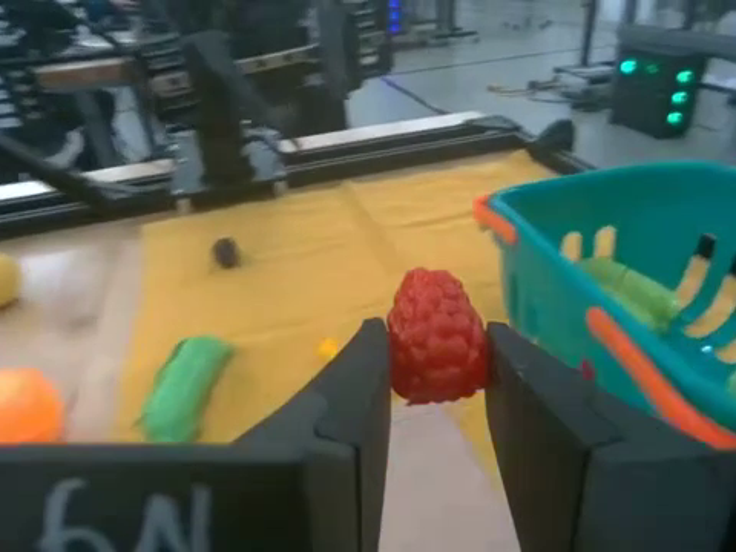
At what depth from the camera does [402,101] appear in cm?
363.4

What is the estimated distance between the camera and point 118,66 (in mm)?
1543

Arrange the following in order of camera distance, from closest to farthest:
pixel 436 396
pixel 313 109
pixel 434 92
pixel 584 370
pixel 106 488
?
pixel 106 488 → pixel 436 396 → pixel 584 370 → pixel 313 109 → pixel 434 92

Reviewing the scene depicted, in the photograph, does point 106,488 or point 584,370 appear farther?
point 584,370

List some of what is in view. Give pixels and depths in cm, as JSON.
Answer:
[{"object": "red berry", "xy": [431, 333], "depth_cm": 10.1}]

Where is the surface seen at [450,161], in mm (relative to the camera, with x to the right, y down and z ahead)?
(101, -140, 608)

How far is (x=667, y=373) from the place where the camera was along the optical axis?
170mm

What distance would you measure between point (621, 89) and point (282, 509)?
12.160ft

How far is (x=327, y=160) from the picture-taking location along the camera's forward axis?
0.621m

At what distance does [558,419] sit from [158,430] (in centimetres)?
25.2

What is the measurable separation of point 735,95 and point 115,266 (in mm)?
3531

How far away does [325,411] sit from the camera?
0.068 metres

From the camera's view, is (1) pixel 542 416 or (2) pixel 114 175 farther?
(2) pixel 114 175

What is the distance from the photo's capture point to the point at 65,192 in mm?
531

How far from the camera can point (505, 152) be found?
0.617 metres

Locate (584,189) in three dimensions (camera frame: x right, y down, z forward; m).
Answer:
(0.147, -0.059, 0.331)

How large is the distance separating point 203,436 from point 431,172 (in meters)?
0.402

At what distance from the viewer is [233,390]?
0.314 m
